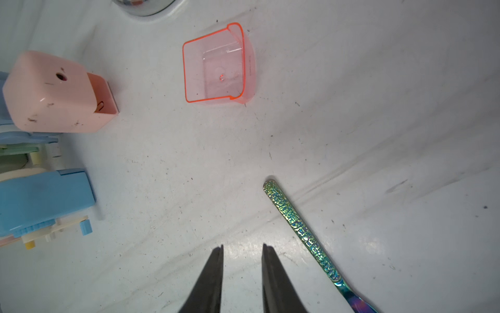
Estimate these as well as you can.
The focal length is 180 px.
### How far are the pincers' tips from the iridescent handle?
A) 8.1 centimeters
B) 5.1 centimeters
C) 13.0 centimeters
A)

